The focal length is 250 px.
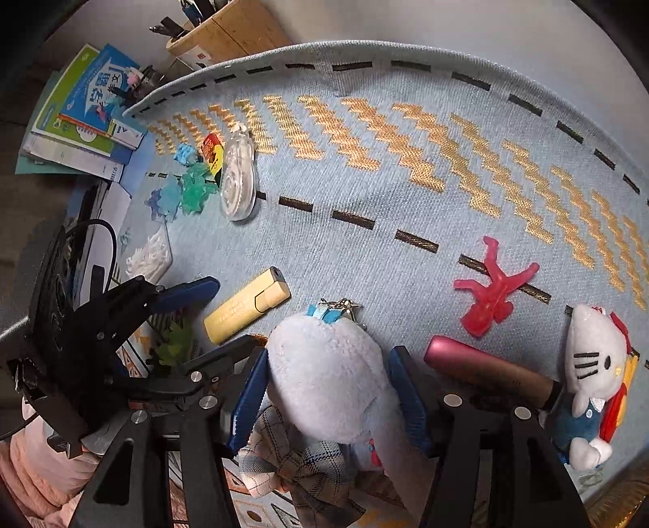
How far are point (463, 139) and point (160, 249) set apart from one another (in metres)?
0.295

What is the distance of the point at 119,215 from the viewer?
0.983 feet

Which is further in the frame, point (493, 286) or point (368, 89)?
point (368, 89)

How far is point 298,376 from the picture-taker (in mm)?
101

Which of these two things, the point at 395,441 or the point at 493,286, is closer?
the point at 395,441

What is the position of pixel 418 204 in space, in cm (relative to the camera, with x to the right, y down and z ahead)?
(5.4, -4.9, 13.5)

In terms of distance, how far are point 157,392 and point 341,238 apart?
0.146m

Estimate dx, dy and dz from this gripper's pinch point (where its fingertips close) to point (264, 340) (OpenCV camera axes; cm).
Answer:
(-4.6, 0.1, 4.4)

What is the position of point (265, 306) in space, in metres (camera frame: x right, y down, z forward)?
(-0.042, 0.012, 0.166)

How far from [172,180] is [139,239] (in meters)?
0.109

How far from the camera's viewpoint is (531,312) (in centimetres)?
11.1

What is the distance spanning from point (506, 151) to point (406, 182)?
0.261 ft

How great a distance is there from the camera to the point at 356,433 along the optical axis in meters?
0.096

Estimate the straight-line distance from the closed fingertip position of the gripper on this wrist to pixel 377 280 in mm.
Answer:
54

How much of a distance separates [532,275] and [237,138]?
22.1cm

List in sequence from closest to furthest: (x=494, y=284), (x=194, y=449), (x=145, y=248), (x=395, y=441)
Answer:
(x=194, y=449)
(x=395, y=441)
(x=494, y=284)
(x=145, y=248)

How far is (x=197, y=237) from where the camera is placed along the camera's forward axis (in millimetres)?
213

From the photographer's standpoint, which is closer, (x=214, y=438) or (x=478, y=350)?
(x=214, y=438)

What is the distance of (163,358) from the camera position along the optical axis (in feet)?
0.646

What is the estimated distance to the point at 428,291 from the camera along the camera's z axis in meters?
0.136

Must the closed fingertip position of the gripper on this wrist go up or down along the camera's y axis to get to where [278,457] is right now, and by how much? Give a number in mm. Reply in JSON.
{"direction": "down", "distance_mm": 50}

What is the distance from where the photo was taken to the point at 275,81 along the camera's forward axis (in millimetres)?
150

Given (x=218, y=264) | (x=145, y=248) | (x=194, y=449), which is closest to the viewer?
(x=194, y=449)

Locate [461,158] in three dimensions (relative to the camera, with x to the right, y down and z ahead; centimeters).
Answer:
(8.3, -8.0, 12.3)

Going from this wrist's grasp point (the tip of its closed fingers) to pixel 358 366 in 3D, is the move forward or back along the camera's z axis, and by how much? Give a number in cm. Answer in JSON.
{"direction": "back", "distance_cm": 2.8}

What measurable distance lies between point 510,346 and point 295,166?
0.178 meters

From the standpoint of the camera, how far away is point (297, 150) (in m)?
0.156
